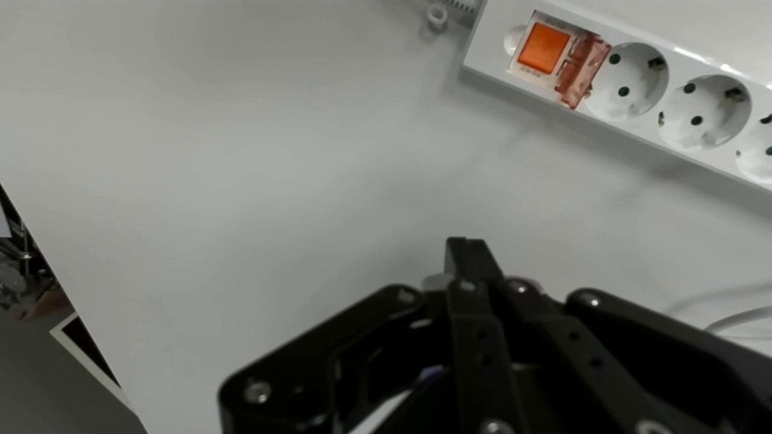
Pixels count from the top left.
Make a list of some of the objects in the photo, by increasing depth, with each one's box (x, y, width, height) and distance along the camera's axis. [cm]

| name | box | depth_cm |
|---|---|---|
| white power strip | [463, 0, 309, 191] | 24.0 |
| white cable | [704, 306, 68, 27] | 31.4 |

